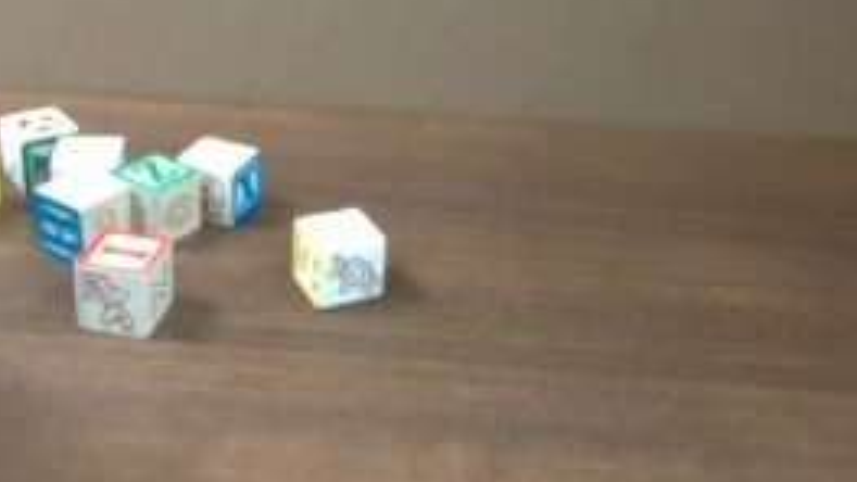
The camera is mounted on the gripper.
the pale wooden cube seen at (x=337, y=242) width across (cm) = 3.8
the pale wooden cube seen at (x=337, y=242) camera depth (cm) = 44.0
